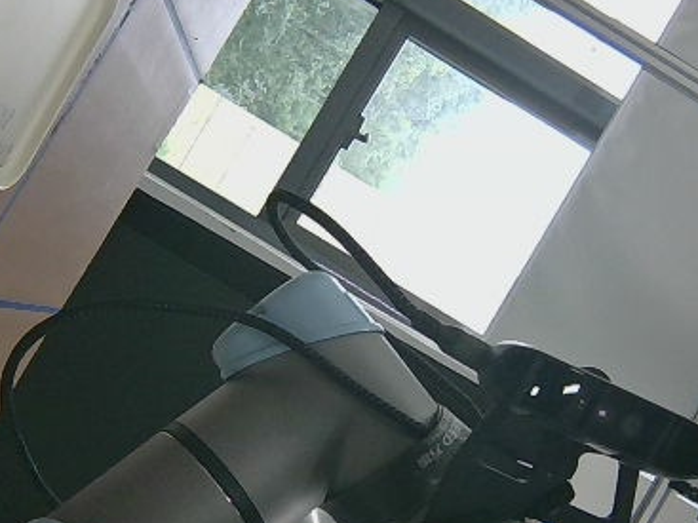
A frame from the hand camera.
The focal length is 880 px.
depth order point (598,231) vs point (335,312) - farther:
Point (598,231)
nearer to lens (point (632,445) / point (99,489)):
Point (632,445)
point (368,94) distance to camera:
282 cm
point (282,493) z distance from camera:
43 cm
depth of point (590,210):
254 cm
